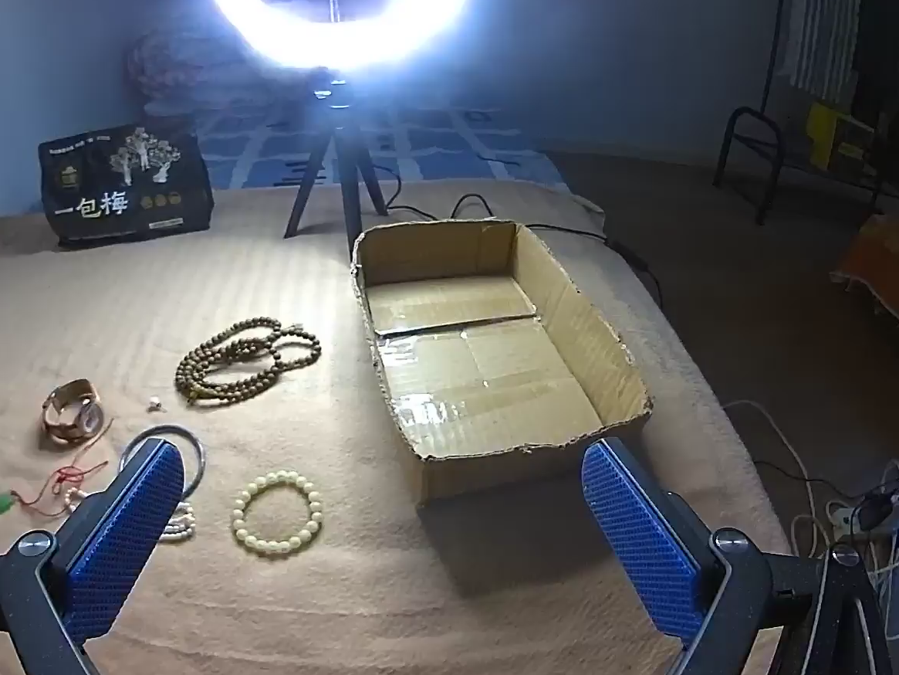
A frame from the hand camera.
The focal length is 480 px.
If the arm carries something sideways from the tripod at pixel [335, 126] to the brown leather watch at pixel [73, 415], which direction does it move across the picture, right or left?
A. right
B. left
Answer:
B. left
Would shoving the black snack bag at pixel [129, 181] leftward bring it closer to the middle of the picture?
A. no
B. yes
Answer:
A. no
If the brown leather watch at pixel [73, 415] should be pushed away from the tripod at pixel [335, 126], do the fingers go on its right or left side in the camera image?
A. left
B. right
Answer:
B. right
